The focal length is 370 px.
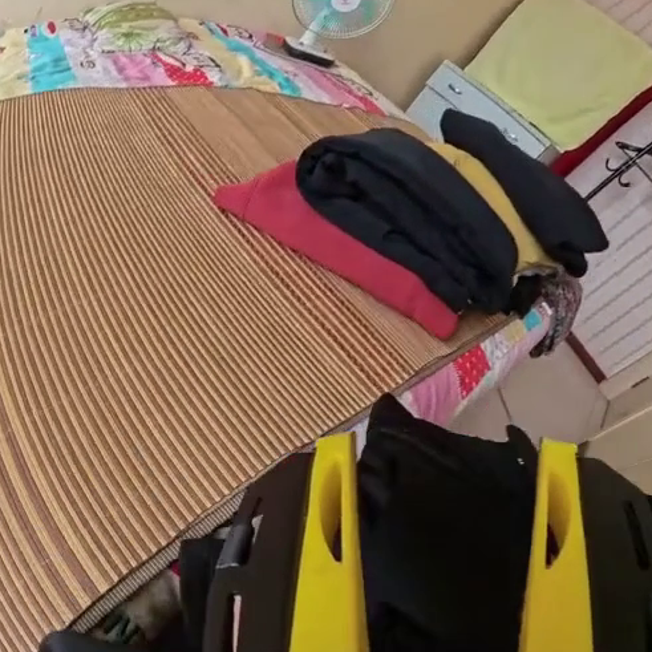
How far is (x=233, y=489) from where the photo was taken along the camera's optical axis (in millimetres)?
266

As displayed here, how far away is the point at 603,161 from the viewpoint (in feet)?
6.21

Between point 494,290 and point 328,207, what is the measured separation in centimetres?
25.4

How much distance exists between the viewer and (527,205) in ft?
2.05

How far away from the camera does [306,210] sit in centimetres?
51.5

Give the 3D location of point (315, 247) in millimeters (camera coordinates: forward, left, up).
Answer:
(496, 16, 100)

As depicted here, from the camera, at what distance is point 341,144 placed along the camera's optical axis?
0.48m

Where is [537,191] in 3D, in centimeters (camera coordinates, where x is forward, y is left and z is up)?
(62.3, -36.2, 27.4)

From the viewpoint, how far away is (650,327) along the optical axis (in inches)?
76.71

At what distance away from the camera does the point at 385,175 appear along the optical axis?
468mm

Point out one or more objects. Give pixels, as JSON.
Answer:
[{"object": "coat rack", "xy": [651, 153]}, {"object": "black pants", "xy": [446, 566]}, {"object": "bamboo mat", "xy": [48, 326]}]

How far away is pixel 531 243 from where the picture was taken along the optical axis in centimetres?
62.6
